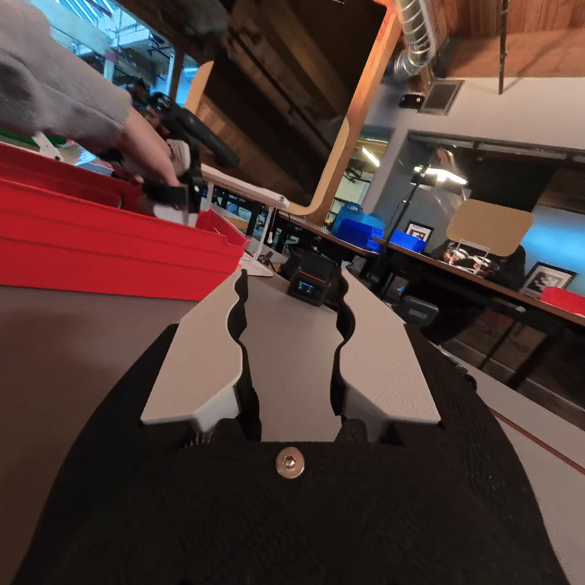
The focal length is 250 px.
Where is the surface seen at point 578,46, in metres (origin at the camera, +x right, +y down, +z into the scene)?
(2.889, -2.480, 2.477)

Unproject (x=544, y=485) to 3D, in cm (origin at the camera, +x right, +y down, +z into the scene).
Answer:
(26.1, 20.0, 25.4)

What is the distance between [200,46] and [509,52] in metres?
5.319

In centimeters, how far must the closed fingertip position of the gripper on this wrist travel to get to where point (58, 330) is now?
21.4

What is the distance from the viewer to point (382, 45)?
8.147 ft

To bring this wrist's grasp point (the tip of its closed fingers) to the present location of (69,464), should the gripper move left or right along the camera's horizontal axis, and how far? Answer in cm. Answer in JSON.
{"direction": "left", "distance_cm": 4.9}

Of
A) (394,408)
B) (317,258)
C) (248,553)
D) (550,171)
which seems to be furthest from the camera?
(550,171)

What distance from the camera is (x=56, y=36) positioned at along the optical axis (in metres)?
4.426

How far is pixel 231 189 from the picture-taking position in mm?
525

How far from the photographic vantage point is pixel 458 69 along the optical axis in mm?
3104

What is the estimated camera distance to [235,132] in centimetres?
51.1

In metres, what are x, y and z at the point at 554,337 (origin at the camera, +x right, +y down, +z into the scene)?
(1.493, 0.256, 1.397)

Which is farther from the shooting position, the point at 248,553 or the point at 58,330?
the point at 58,330

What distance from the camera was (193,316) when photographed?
3.81 inches

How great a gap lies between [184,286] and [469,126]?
13.922ft

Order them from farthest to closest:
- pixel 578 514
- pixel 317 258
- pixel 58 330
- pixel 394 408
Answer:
pixel 317 258, pixel 578 514, pixel 58 330, pixel 394 408

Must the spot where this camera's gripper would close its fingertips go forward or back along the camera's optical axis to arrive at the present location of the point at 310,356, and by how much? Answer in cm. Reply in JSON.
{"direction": "forward", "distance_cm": 16.3}

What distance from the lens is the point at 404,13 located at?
208.2cm

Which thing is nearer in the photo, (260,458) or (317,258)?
(260,458)

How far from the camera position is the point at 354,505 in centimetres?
4.4

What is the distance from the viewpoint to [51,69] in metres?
0.204

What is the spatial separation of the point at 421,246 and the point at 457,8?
2.993 metres

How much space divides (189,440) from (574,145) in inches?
166.33

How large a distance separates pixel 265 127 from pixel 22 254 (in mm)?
462

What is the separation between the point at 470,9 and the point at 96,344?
14.867 ft

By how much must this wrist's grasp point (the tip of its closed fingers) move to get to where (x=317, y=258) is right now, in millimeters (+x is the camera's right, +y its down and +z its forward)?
(52, -58, 367)
